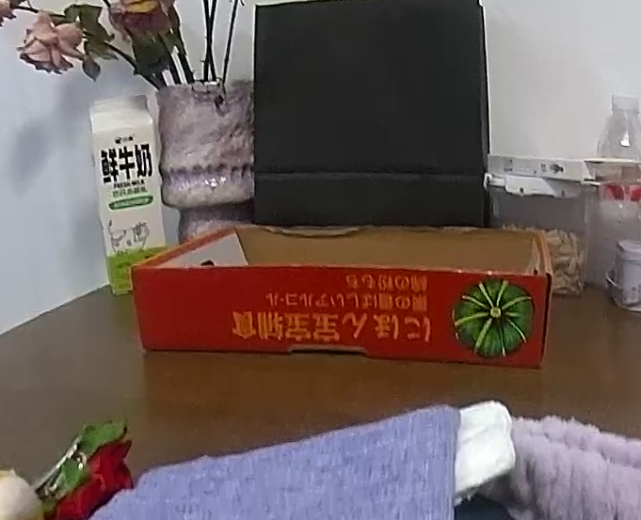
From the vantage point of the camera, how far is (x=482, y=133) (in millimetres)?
700

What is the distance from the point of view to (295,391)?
18.25 inches

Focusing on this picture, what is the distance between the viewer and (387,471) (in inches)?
9.77

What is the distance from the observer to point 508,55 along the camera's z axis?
79.1cm

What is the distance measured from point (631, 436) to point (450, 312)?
6.49 inches

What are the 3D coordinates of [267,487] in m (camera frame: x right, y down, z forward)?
(-0.021, 0.088, 0.262)

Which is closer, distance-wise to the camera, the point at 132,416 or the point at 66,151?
the point at 132,416

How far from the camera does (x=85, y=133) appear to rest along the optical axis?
984mm

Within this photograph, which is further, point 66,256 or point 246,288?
point 66,256

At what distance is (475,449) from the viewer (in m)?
0.25

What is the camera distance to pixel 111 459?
293 mm

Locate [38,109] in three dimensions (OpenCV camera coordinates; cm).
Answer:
(-42.4, -25.2, 100.3)

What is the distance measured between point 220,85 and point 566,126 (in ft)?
1.29

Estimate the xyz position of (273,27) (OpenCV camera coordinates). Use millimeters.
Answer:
(-53, -267, 763)

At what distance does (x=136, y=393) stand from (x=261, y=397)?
0.09 metres

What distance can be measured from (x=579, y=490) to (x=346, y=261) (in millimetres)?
527

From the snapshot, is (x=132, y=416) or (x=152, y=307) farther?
(x=152, y=307)

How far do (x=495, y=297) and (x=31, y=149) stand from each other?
80.1 cm

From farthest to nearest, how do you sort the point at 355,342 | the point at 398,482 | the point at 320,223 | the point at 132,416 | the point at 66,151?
the point at 66,151 → the point at 320,223 → the point at 355,342 → the point at 132,416 → the point at 398,482

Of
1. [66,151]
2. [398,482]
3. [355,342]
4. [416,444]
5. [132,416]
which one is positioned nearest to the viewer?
[398,482]

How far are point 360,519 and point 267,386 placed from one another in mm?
258

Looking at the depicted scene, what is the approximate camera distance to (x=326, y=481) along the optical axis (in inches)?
10.10

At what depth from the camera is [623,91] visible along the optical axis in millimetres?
755
